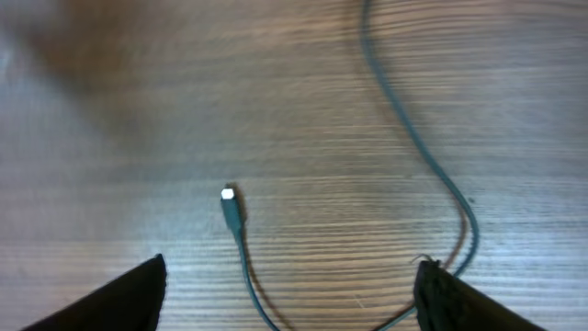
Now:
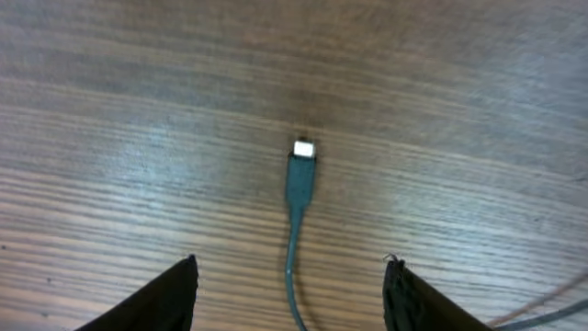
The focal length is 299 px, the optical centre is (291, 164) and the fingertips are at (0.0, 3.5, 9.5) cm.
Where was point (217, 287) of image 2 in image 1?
[206, 304]
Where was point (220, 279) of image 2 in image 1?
[207, 297]
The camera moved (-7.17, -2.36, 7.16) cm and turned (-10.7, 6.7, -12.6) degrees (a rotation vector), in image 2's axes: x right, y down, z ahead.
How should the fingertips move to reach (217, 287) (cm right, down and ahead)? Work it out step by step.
Match in image 1: (206, 304)
Lens distortion: small
With the camera's turn undone = (206, 304) rotated by (10.7, -6.7, 12.6) degrees = (151, 221)
Shift in x = 151 − 217 = -66 px
Pixels from centre = 151 − 291 = -140 px
Depth = (focal length × move right − pixels from centre × move ahead) / shift = (299 × (-7.17) − (-140) × 7.16) / (-66) = (-2143.83 − (-1002.4)) / (-66) = -1141.43 / (-66) = 17.3 cm
Right of the camera = (x − centre x) × depth / focal length = (217 − 291) × 17.3 / 299 = -4.3 cm
Down from the camera = (y − centre y) × depth / focal length = (287 − 164) × 17.3 / 299 = 7.1 cm
Offset = (right, down, depth) − fingertips = (-4.3, 7.1, 17.3) − (0.0, 3.5, 9.5) = (-4.3, 3.6, 7.8) cm
Between the fingers? no
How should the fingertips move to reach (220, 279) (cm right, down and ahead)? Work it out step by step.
Match in image 1: (207, 297)
Lens distortion: small
With the camera's turn undone = (207, 297) rotated by (10.7, -6.7, 12.6) degrees = (153, 215)
Shift in x = 153 − 220 = -67 px
Pixels from centre = 153 − 291 = -138 px
Depth = (focal length × move right − pixels from centre × move ahead) / shift = (299 × (-7.17) − (-138) × 7.16) / (-67) = (-2143.83 − (-988.08)) / (-67) = -1155.75 / (-67) = 17.2 cm
Right of the camera = (x − centre x) × depth / focal length = (220 − 291) × 17.2 / 299 = -4.1 cm
Down from the camera = (y − centre y) × depth / focal length = (279 − 164) × 17.2 / 299 = 6.6 cm
Offset = (right, down, depth) − fingertips = (-4.1, 6.6, 17.2) − (0.0, 3.5, 9.5) = (-4.1, 3.1, 7.7) cm
Between the fingers? no
